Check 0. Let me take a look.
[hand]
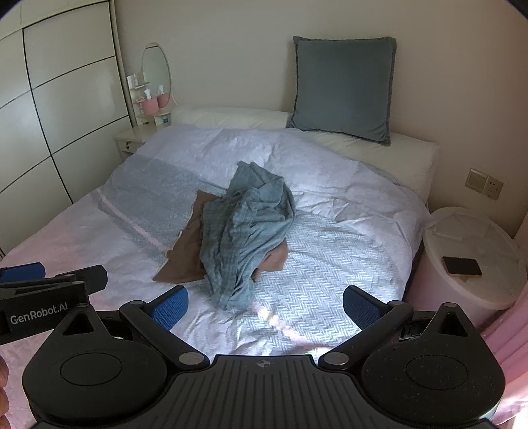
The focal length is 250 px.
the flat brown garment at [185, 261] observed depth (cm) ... 68.5
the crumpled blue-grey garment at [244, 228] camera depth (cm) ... 57.1
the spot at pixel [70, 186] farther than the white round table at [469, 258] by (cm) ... 109.5
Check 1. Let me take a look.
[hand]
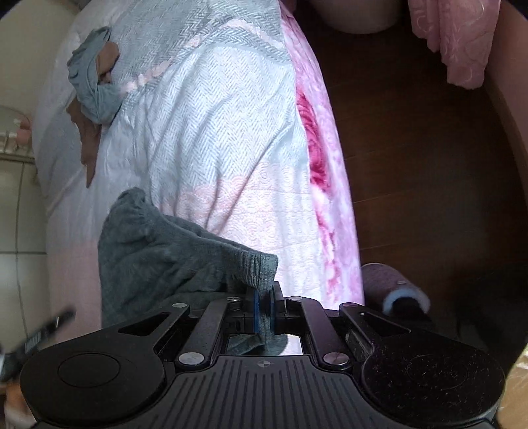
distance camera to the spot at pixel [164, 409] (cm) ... 3.7
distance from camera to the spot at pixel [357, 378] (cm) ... 5.0
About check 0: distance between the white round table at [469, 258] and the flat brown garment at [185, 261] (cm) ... 89.9
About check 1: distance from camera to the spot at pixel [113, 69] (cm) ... 34.1
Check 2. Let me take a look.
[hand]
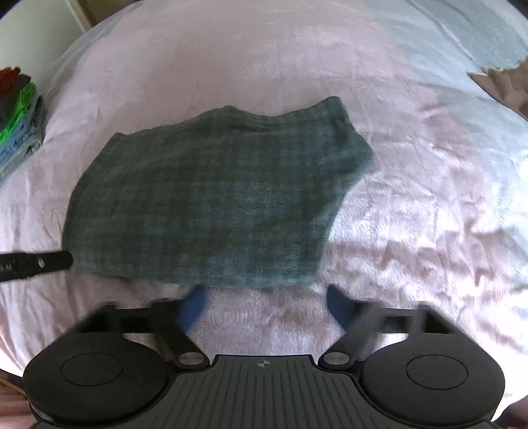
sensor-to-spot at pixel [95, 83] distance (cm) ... 43.4
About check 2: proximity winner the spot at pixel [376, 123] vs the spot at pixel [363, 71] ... spot at pixel [376, 123]
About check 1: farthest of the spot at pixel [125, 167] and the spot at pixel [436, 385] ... spot at pixel [125, 167]
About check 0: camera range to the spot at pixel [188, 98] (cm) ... 143.4
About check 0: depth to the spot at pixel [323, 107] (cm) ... 82.5
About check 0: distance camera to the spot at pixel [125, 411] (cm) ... 3.4
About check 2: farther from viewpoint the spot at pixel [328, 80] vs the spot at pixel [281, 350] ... spot at pixel [328, 80]
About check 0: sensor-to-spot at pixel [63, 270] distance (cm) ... 69.2
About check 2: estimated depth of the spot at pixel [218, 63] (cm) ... 37.9
